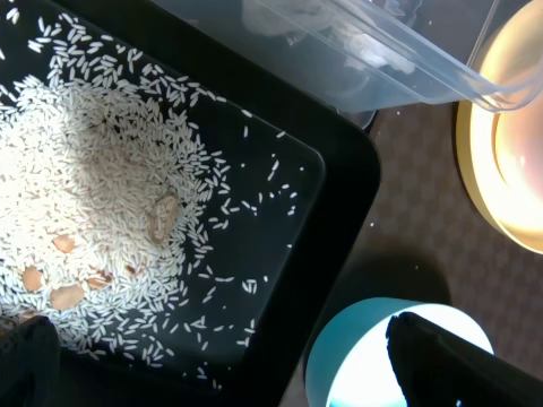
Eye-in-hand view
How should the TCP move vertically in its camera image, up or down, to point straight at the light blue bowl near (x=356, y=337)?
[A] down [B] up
A
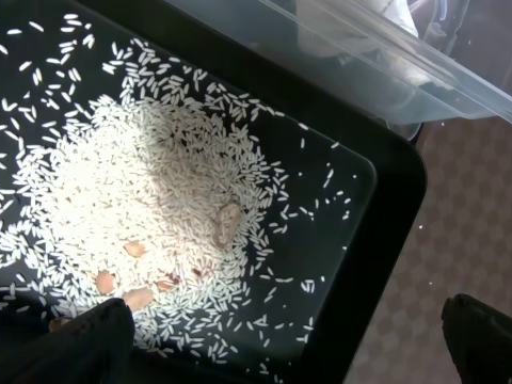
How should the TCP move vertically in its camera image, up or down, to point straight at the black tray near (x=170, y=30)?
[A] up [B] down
A
